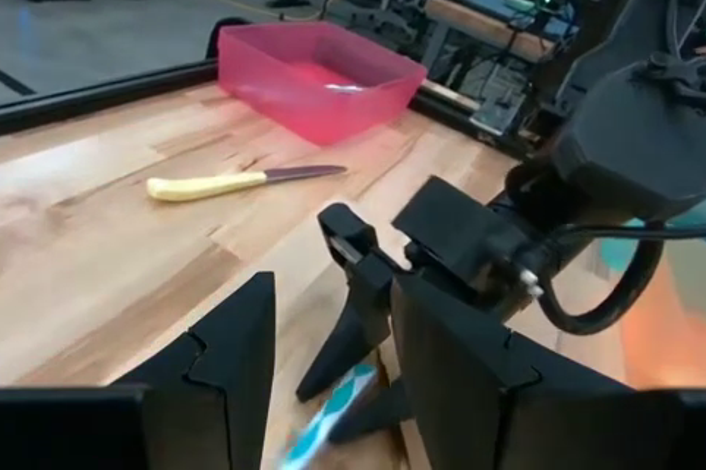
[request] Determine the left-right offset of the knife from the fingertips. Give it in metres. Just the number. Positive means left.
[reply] 0.089
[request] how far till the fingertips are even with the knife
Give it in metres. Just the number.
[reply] 0.265
